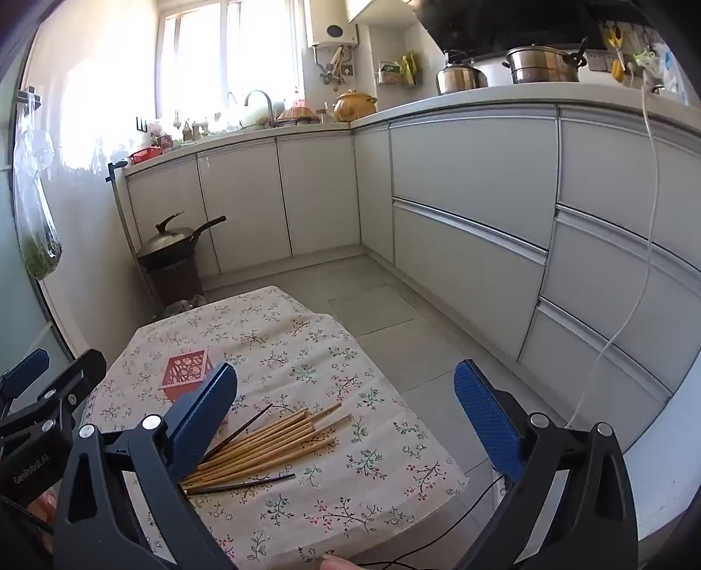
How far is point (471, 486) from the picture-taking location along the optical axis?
0.432 m

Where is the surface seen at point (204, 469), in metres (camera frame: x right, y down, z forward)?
(-0.198, 0.249, 0.277)

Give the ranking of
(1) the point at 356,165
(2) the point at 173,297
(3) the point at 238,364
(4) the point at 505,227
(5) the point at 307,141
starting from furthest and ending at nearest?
(1) the point at 356,165 → (5) the point at 307,141 → (2) the point at 173,297 → (4) the point at 505,227 → (3) the point at 238,364

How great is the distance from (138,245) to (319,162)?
3.426 feet

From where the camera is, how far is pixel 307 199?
1341 mm

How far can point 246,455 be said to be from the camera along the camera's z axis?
305 mm

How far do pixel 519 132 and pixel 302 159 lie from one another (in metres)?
1.053

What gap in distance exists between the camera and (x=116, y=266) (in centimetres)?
81.5

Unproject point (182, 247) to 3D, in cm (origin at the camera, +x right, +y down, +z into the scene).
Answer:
(-67.7, -17.8, 96.4)

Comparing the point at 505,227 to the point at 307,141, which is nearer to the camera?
the point at 505,227

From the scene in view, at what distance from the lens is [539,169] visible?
42.6 cm

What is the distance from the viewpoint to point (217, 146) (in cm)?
105.9

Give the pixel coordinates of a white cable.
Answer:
(617, 333)

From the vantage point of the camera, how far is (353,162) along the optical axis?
1.329m

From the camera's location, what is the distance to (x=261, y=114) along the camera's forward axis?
53.41 inches

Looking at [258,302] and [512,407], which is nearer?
[512,407]

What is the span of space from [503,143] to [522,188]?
0.120m

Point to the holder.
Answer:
(186, 372)

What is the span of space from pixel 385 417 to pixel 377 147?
1083 millimetres
